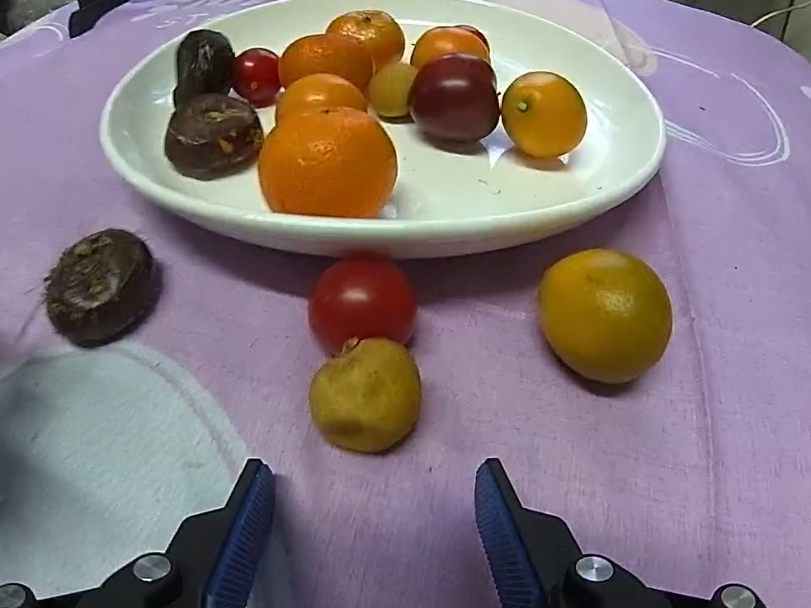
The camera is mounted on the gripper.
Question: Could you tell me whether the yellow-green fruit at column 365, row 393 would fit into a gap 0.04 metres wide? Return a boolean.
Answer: true

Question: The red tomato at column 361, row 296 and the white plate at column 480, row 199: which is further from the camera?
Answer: Depth comparison of the red tomato at column 361, row 296 and the white plate at column 480, row 199: the farther is the white plate.

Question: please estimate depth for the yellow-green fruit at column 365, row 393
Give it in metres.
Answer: The yellow-green fruit at column 365, row 393 has a depth from the camera of 0.12 metres.

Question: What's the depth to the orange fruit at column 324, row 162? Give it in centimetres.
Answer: The z-distance from the camera to the orange fruit at column 324, row 162 is 14 centimetres.

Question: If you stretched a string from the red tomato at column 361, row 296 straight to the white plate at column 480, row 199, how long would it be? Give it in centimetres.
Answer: Between the red tomato at column 361, row 296 and the white plate at column 480, row 199, the distance is 8 centimetres.

